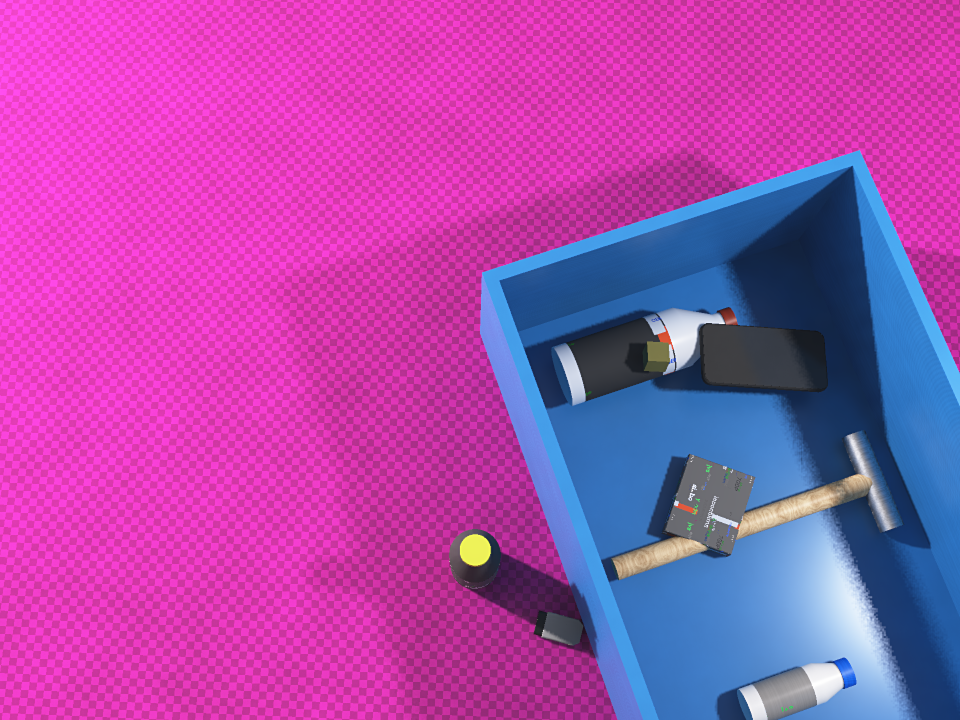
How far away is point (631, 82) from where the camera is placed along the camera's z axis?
60.43 inches

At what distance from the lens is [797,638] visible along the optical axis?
137.1 cm

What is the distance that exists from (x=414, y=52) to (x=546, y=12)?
169 mm

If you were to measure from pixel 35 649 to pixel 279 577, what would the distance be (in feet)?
0.881

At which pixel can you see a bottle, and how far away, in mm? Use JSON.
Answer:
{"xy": [795, 690], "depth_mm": 1317}

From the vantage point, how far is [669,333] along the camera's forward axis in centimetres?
138.3

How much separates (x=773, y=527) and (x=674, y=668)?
18.9 cm

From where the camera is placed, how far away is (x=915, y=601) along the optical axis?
1.382 meters

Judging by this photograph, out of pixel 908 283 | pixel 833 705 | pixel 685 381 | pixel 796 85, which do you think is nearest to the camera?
pixel 908 283

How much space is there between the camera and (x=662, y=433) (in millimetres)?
1426

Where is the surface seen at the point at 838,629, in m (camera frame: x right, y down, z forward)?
(0.386, 0.290, 1.374)

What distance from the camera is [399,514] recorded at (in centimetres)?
140.4

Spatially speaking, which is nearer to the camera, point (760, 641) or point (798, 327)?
point (760, 641)

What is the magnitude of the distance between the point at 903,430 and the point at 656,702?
39.2 cm

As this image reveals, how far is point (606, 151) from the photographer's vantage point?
1.513 metres

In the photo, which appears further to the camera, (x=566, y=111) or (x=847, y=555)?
(x=566, y=111)

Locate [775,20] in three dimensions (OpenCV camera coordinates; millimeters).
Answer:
(360, -414, 1557)

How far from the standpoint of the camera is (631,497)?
55.41 inches
